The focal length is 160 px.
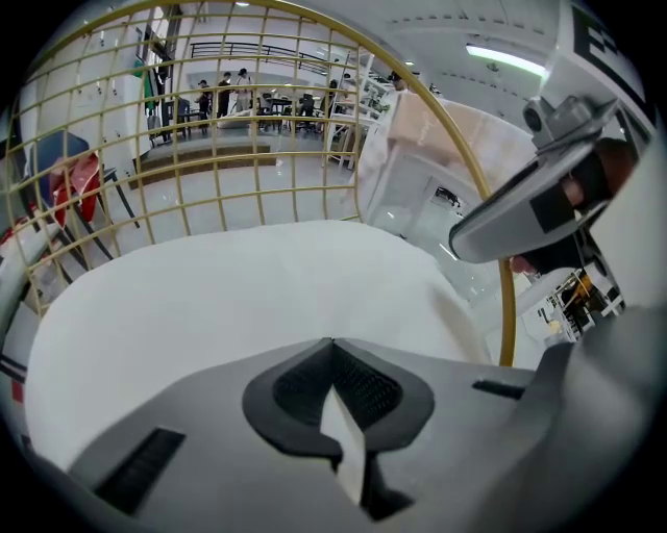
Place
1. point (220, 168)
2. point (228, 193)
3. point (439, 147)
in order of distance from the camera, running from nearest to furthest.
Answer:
point (439, 147), point (228, 193), point (220, 168)

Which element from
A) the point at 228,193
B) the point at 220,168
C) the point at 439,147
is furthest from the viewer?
the point at 220,168

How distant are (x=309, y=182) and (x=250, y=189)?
23.69 inches

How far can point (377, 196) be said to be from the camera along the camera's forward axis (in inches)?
27.60

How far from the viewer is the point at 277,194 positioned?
1.201m

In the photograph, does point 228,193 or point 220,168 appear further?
point 220,168

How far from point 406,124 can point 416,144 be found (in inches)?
3.44

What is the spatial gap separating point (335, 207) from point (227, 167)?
141.6cm

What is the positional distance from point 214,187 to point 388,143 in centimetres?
142.6

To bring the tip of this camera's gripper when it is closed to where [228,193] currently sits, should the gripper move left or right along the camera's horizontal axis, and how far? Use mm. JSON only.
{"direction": "left", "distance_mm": 868}

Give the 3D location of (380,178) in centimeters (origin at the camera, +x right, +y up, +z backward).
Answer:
(21.2, 38.0, -63.1)

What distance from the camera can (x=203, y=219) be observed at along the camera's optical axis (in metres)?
0.850

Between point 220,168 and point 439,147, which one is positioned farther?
point 220,168

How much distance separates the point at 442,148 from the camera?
1.200 feet

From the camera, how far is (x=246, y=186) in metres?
1.222

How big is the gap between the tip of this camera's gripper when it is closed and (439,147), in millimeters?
594

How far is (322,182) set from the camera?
1605 millimetres

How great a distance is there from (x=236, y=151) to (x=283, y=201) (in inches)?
54.83

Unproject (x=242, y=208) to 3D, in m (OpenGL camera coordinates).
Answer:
(-0.627, 0.386, -0.972)

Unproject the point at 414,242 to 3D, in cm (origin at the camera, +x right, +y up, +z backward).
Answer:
(64.9, 17.9, -117.3)

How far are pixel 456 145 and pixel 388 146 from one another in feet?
1.714

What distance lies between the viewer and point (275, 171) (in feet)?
5.288

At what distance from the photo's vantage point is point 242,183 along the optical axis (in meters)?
1.249

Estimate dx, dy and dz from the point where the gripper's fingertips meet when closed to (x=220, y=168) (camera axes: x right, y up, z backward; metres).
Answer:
(-1.292, 1.156, -1.299)

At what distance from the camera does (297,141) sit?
218.3 centimetres
